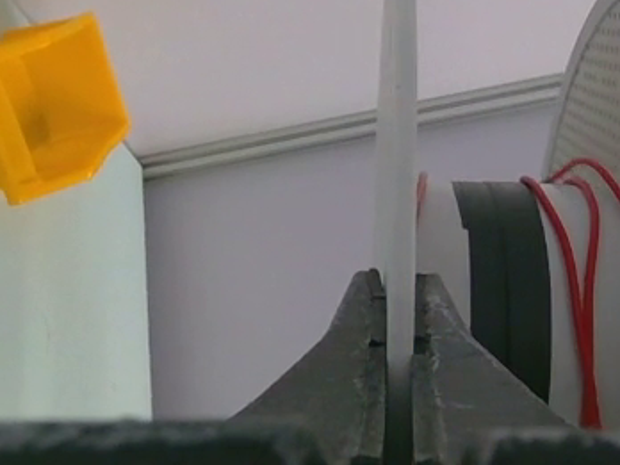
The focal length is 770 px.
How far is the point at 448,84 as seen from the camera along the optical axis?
3.331 feet

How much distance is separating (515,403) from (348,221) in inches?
37.45

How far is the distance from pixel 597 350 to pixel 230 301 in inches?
34.36

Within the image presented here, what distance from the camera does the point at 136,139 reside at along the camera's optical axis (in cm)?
105.0

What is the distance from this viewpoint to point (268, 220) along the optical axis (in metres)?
1.057

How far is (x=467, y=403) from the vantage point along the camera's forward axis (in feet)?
0.278

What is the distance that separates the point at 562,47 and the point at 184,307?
0.597 metres

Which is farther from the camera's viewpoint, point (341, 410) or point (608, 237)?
point (608, 237)

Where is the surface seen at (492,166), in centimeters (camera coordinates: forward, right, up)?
(101.6, 24.9, 9.0)

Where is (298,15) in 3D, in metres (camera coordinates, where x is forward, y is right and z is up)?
(0.864, -0.011, 0.245)

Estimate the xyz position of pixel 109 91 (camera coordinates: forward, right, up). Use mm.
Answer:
(748, -186, 134)

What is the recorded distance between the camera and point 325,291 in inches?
39.47

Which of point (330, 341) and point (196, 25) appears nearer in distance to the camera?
point (330, 341)

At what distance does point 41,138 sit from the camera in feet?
2.460

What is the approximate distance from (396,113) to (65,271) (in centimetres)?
69.8

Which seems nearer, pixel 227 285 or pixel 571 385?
pixel 571 385

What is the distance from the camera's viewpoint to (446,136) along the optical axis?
3.423 feet

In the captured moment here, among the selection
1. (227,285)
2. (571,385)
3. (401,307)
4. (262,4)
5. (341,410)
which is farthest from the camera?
(227,285)

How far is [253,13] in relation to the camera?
85.3 centimetres

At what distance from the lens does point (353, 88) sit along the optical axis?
999 millimetres

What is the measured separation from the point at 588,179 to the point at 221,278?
860 mm

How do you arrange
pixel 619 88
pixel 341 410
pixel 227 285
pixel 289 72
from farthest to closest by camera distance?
pixel 227 285, pixel 289 72, pixel 619 88, pixel 341 410

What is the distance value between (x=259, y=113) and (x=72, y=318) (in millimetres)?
388
